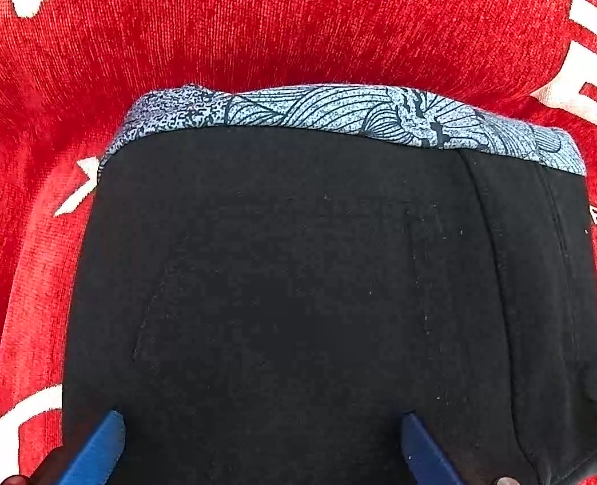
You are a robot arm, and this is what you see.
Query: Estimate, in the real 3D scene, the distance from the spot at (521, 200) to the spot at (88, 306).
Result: Approx. 22.3 centimetres
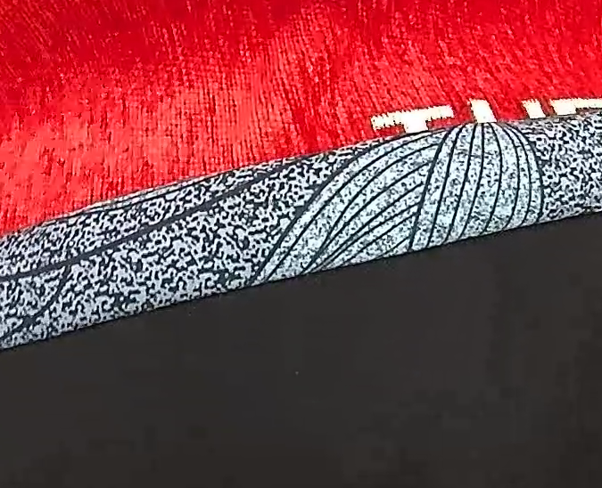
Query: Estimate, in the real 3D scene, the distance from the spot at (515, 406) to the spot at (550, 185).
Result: Approx. 7.2 centimetres
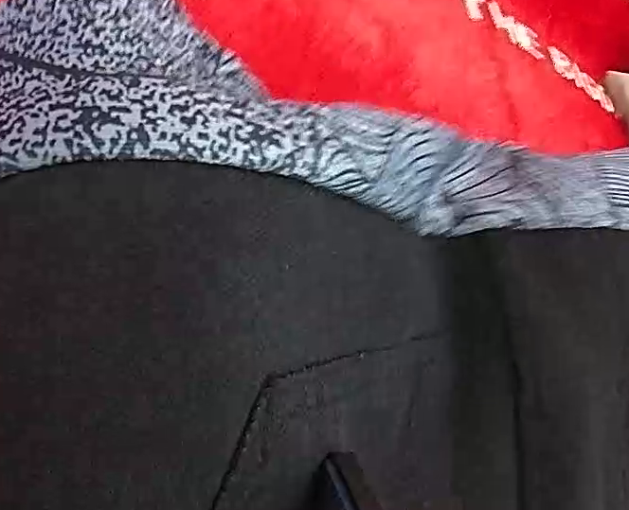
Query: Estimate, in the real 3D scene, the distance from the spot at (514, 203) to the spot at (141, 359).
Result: Approx. 13.7 centimetres
